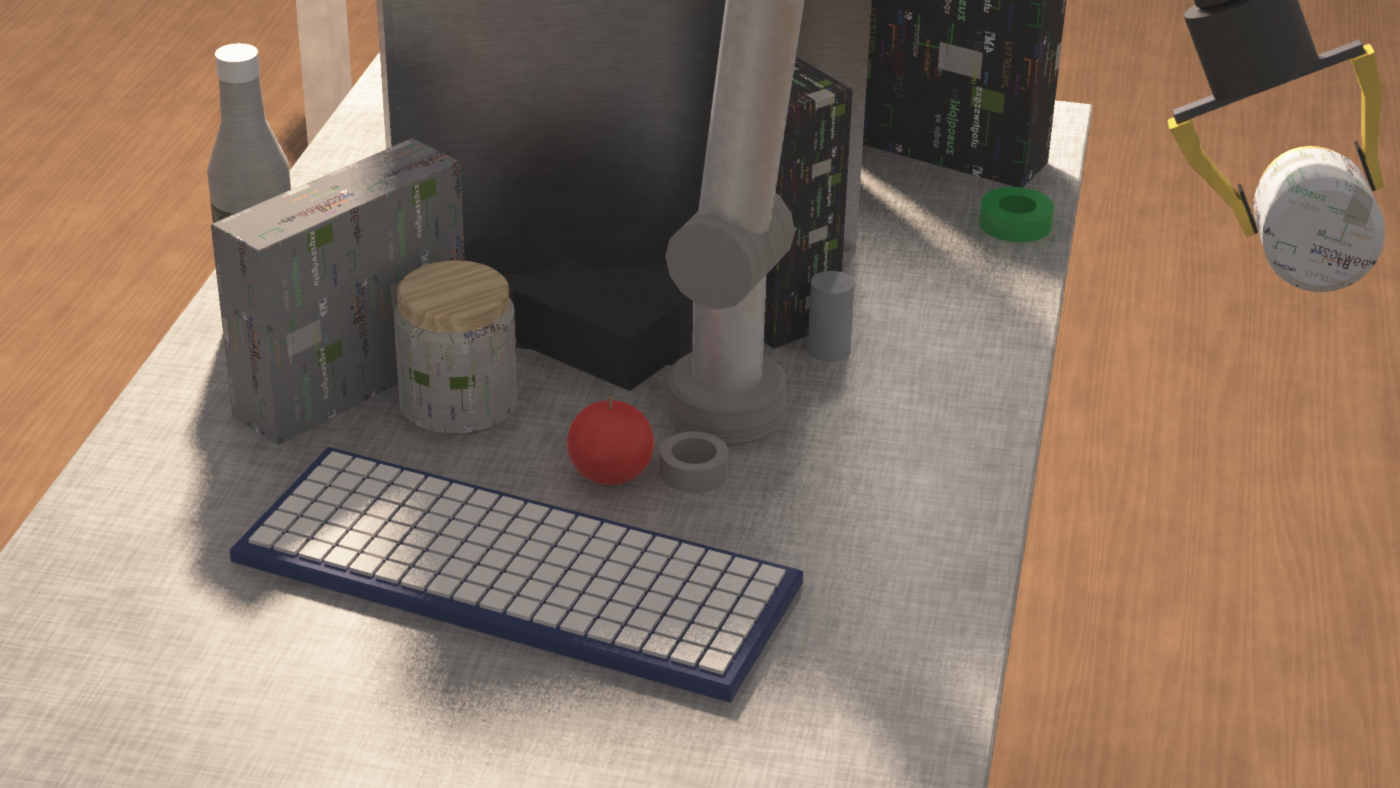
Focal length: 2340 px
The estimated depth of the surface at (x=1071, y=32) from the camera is 3.91 m.
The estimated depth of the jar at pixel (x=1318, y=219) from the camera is 1.38 m.
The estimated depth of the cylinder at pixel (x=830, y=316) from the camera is 1.75 m.
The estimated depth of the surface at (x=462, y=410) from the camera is 1.67 m.
